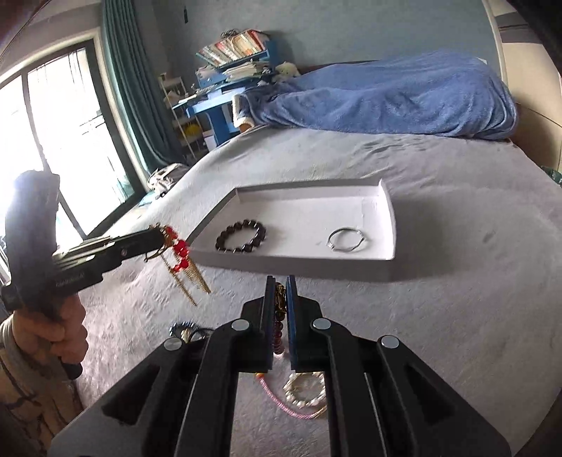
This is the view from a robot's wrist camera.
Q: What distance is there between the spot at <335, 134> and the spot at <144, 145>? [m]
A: 1.743m
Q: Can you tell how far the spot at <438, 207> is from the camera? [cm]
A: 29.4cm
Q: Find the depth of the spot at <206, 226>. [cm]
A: 36.3cm
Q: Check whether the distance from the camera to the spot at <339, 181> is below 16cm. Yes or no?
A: No
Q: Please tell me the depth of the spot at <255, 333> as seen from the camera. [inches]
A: 3.0in
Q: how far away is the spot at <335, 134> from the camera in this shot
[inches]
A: 29.7in
